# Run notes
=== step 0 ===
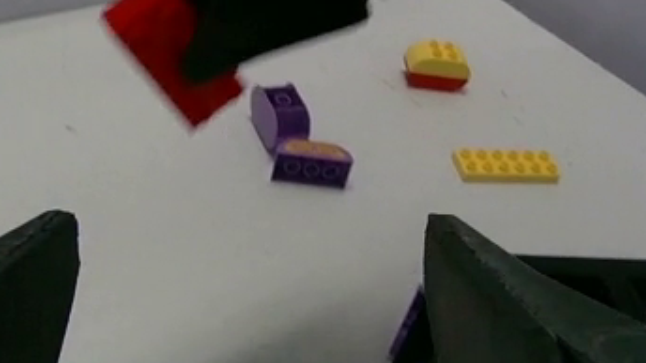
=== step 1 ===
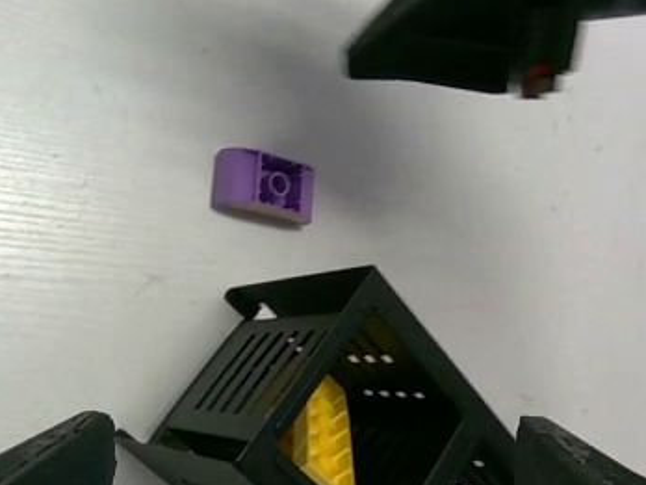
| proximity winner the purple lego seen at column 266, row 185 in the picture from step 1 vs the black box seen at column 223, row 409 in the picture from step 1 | The black box |
